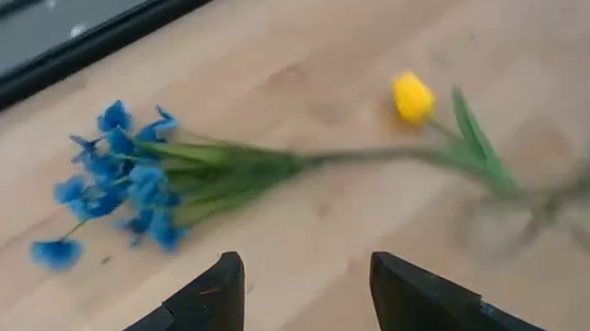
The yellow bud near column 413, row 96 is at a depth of 35.9 centimeters.
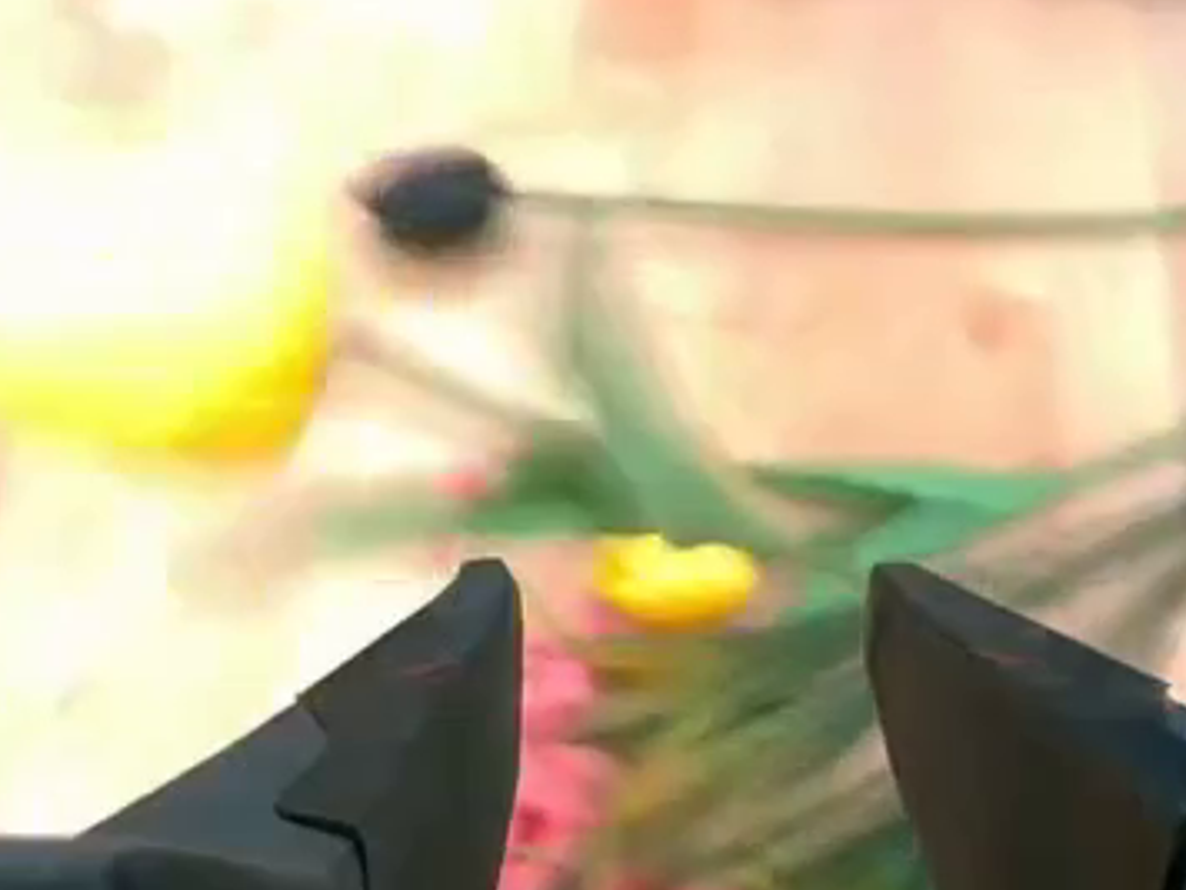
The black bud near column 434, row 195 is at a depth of 33.9 centimeters.
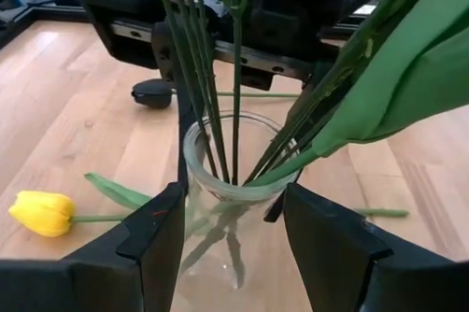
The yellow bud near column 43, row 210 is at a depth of 22.8 centimeters.
